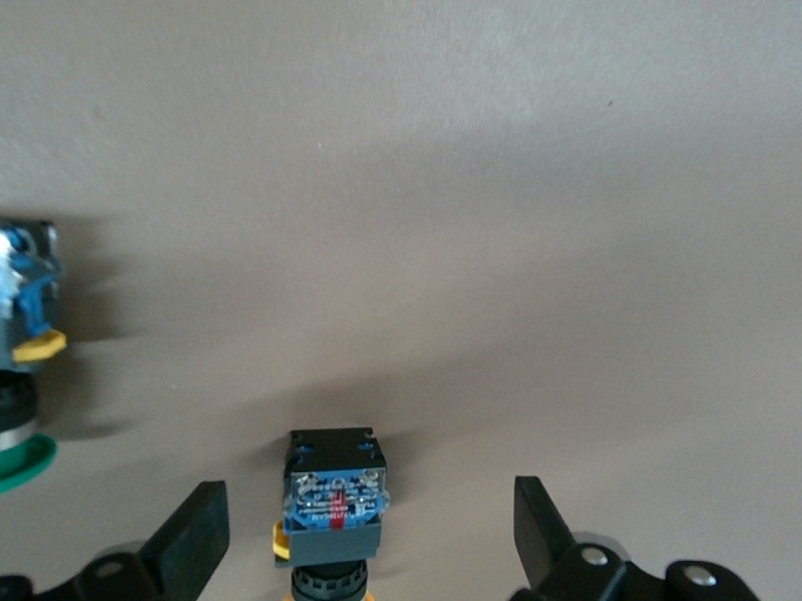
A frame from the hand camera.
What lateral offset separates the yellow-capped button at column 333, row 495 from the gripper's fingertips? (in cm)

1.5 left

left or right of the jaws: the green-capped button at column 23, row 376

left

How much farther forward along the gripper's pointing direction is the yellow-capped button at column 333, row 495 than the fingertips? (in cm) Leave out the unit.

0.7

